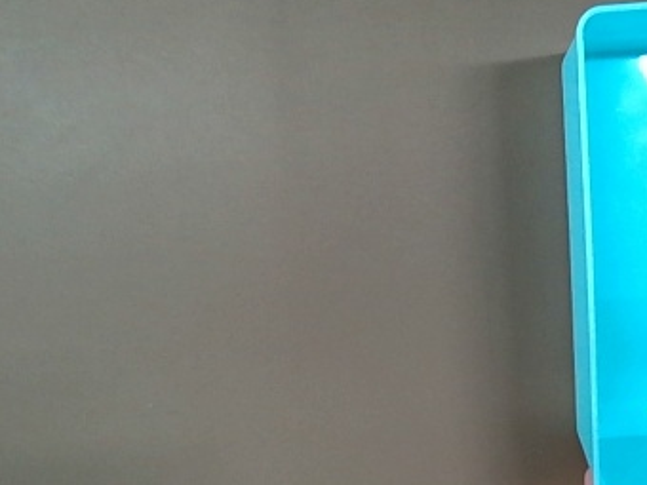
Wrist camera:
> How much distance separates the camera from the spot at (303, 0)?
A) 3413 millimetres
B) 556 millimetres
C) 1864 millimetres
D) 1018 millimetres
B
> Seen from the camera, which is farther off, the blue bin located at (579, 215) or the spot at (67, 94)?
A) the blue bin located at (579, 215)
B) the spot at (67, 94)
B
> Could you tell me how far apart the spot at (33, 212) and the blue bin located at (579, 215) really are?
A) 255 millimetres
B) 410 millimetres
B
